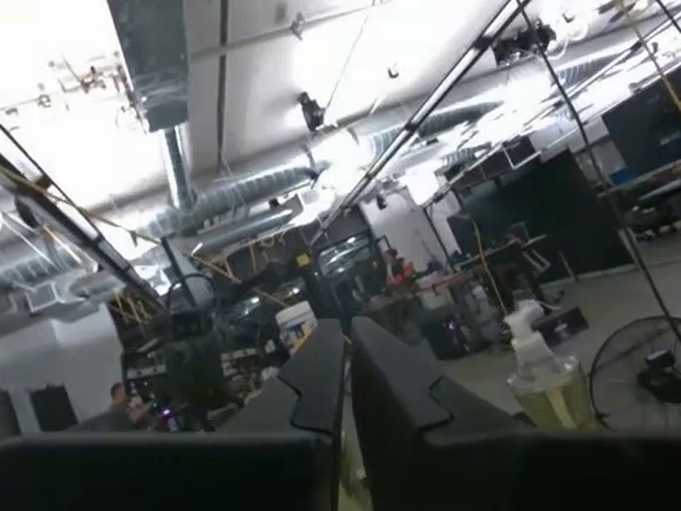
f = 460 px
Guess how far point [477, 169] is from the lens.
Close to 5.58 m.
Estimate the distance from the camera to point [436, 271].
It's 5.53 m away.
Looking at this photo, what's the depth of point [433, 156]?
5.70 m or so.
How far into the scene is point [463, 129], counting from the camera?
Close to 5.62 m.
depth from camera for point [112, 165]
It's 3.67 m away.
For this image, determine the depth of point [491, 355].
Roughly 4.78 m from the viewpoint.
Quick one: depth of point [278, 30]?
I'd estimate 3.12 m.
Tell me how far it is between point [436, 271] and point [278, 30].
They're about 3.34 m apart.
